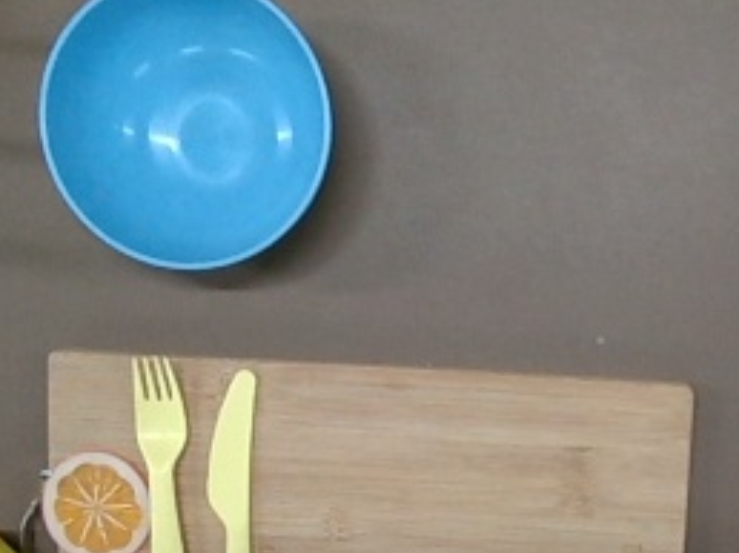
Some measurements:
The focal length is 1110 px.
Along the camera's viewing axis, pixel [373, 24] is 0.588 m out.
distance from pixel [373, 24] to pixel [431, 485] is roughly 0.233 m
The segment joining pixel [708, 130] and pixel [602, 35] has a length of 0.071 m.
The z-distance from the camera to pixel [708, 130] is 0.555 m.
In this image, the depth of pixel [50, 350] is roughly 0.615 m.
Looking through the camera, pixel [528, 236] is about 0.571 m away.
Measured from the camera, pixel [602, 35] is 0.566 m away.
